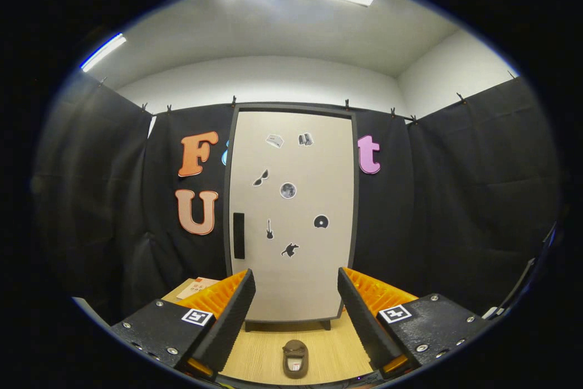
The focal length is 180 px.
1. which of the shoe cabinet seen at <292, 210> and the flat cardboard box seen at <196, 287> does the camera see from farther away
the flat cardboard box
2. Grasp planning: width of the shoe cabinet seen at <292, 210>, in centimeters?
roughly 35.5cm
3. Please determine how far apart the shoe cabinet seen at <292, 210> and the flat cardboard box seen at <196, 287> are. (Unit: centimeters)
roughly 60.8cm
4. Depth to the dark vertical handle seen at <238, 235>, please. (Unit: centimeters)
roughly 43.7cm
